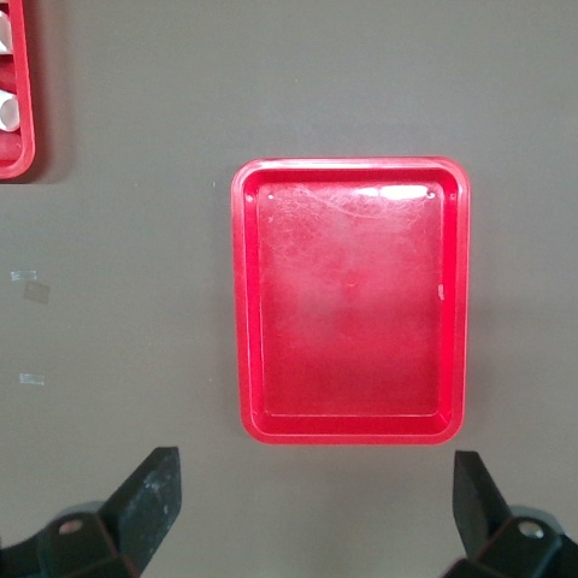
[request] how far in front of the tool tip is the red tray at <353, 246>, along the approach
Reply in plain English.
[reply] Only counting the approach direction, the red tray at <353, 246> is forward of the fingertip plane by 40.0 cm.
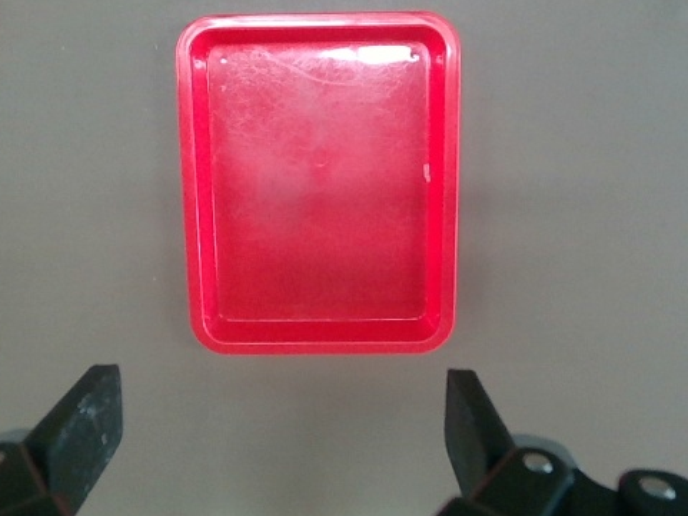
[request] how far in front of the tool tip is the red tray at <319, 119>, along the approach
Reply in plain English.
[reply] Only counting the approach direction, the red tray at <319, 119> is forward of the fingertip plane by 40.0 cm.
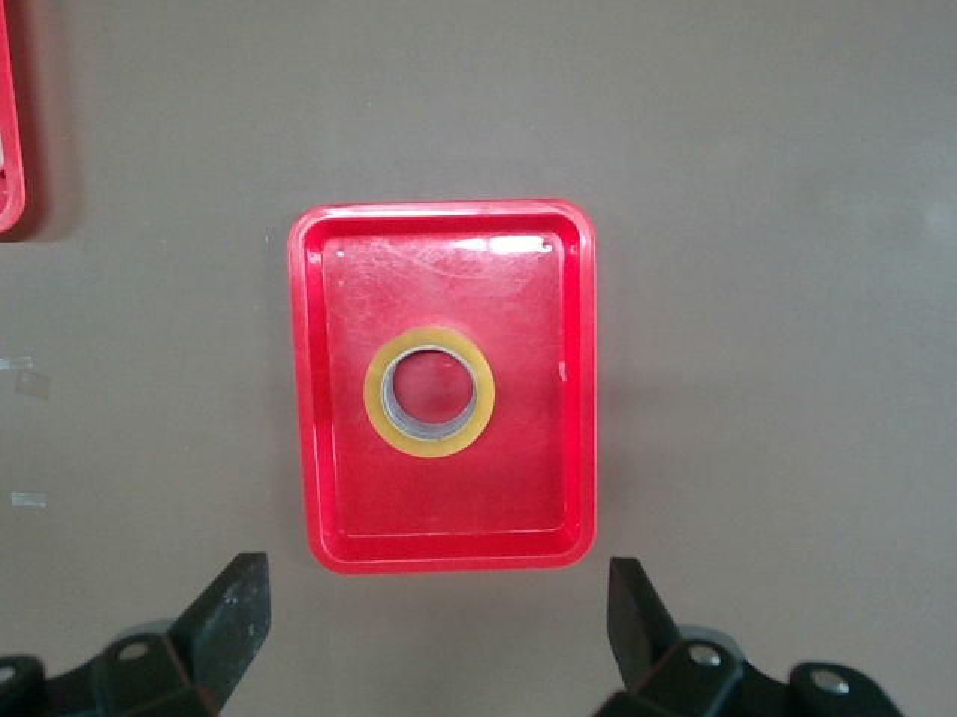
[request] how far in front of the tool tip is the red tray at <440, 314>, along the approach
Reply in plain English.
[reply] Only counting the approach direction, the red tray at <440, 314> is forward of the fingertip plane by 38.2 cm.
